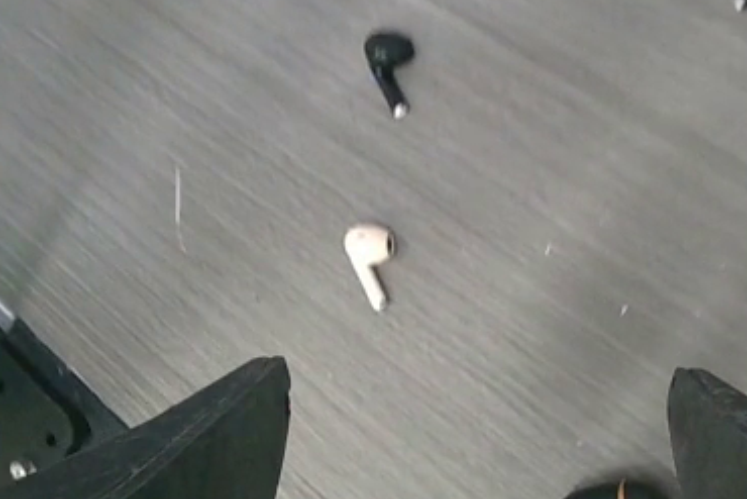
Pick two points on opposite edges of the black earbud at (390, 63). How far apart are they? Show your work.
Actual size ≈ 2.9 cm
Edge pixels: (390, 31), (390, 110)
Size in the image = 110 − 31 = 79 px
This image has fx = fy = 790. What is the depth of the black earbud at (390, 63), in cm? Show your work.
Distance from the camera = focal length × actual size / size in the image = 790 × 2.9 / 79 = 29.0 cm
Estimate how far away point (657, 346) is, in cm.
26.8
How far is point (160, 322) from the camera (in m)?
0.345
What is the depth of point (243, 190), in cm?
32.9
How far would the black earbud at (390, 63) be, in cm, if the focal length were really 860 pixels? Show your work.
Distance from the camera = focal length × actual size / size in the image = 860 × 2.9 / 79 = 31.6 cm
